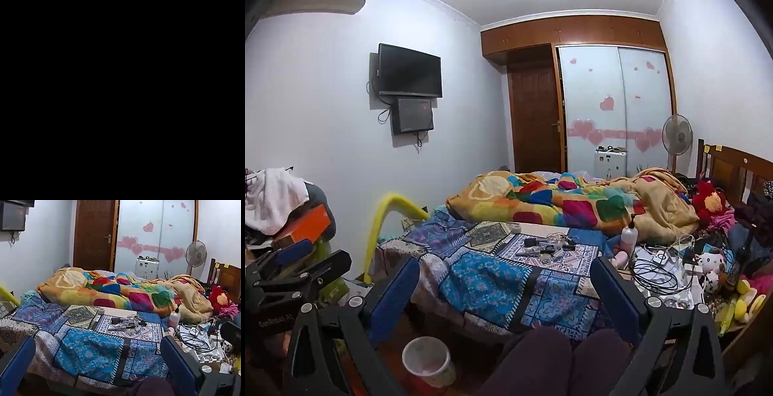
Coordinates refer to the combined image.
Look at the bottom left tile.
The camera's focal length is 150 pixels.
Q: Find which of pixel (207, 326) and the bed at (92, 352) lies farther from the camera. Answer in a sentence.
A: Given pixel (207, 326) and the bed at (92, 352), the farther one from the lens is pixel (207, 326).
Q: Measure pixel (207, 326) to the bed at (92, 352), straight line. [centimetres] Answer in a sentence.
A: The direct distance between pixel (207, 326) and the bed at (92, 352) works out to 89.0 cm.
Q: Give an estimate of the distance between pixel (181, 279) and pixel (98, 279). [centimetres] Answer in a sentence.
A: Pixel (98, 279) lies at a distance from pixel (181, 279) of about 71.8 cm.
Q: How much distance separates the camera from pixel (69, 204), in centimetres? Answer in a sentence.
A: Pixel (69, 204) appears at a camera distance of 252.8 cm.
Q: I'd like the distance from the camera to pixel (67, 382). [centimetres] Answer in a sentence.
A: The depth of pixel (67, 382) is 52.6 cm.
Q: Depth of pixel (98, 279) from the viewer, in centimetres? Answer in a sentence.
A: The camera's distance to pixel (98, 279) comes out to 123.9 cm.
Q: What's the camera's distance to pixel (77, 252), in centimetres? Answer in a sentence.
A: The distance from the camera to pixel (77, 252) is 312.6 cm.
